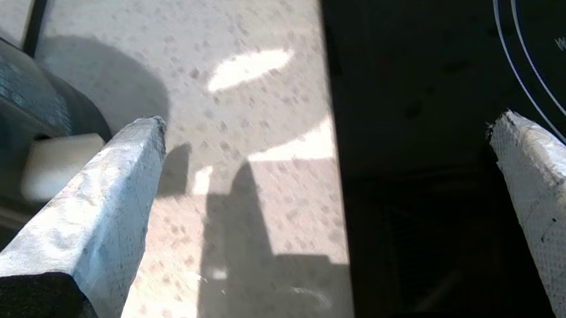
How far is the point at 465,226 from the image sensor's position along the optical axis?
14.7cm

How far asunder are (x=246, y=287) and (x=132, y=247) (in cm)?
6.3

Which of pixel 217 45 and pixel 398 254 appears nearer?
pixel 398 254

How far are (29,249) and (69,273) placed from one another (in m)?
0.012

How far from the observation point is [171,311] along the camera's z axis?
6.37 inches

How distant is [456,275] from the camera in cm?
14.2

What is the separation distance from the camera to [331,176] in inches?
6.56

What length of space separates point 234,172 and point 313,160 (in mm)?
34

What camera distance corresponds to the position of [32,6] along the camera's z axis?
260 millimetres

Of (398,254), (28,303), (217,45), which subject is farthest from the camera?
(217,45)

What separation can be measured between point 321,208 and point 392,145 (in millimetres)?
36

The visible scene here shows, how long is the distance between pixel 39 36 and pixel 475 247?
9.94 inches

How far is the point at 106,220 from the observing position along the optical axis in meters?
0.092

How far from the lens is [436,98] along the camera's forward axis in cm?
16.8

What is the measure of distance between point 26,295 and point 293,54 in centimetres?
14.9

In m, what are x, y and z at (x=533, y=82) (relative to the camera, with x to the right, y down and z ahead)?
(0.095, -0.029, 0.160)

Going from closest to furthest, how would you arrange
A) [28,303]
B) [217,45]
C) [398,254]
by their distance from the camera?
1. [28,303]
2. [398,254]
3. [217,45]

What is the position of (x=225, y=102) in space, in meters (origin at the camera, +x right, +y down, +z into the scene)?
(-0.026, -0.026, 0.196)

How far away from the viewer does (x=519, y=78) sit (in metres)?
0.162

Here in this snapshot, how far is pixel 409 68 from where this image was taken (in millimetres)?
176

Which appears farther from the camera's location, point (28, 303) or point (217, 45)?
point (217, 45)

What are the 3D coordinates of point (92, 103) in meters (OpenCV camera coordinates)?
(-0.093, -0.027, 0.212)
